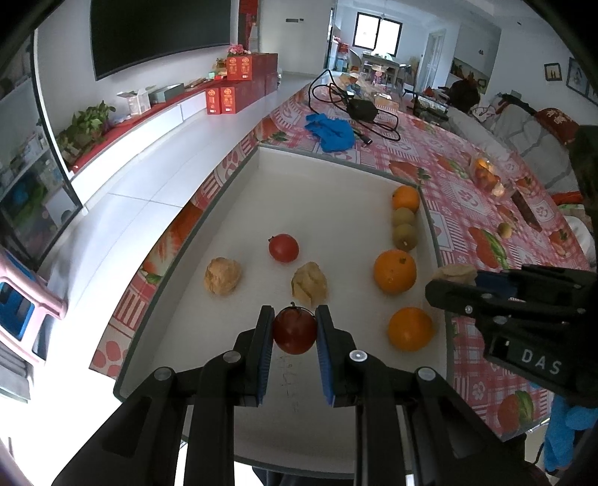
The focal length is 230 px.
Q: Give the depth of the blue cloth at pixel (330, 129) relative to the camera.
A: 36.9 centimeters
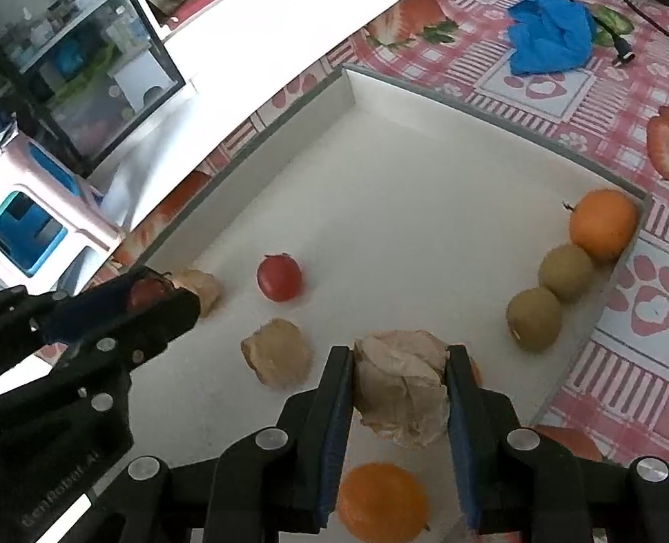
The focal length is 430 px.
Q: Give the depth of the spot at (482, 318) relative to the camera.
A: 18.8 centimeters
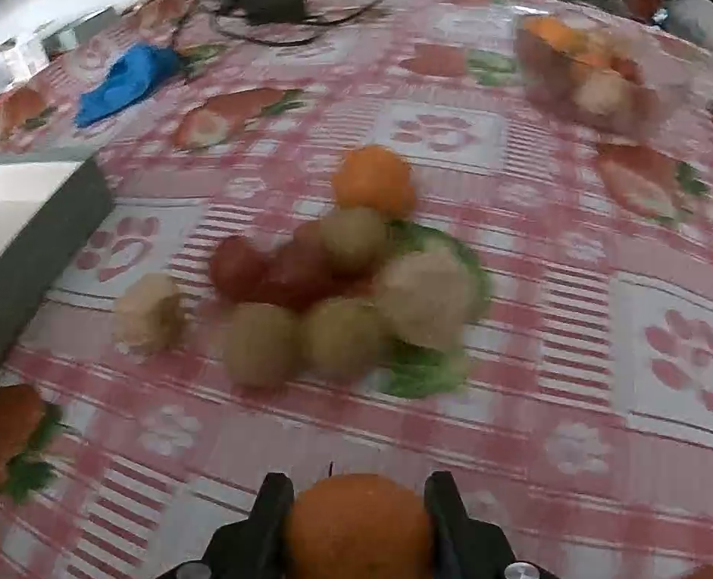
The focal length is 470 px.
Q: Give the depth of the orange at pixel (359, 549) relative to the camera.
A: 8.3 centimeters
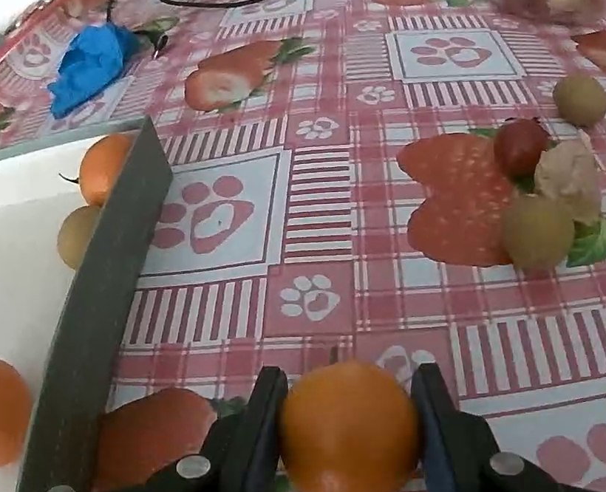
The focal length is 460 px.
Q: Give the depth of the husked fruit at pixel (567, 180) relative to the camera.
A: 13.7 centimeters
